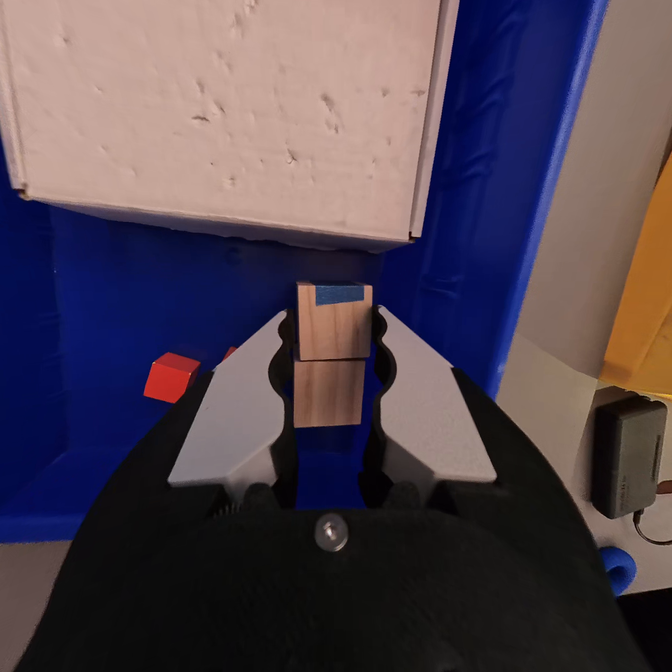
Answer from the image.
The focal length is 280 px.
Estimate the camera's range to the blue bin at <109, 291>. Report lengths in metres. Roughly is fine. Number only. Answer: 0.16
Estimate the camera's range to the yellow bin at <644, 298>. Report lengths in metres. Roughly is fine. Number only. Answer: 0.23
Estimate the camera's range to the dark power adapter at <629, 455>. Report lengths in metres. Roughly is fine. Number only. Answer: 0.28
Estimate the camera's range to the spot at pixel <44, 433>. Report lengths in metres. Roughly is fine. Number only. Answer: 0.16
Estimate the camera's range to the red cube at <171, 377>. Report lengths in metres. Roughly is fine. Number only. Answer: 0.16
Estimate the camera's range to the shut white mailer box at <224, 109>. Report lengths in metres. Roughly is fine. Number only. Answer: 0.10
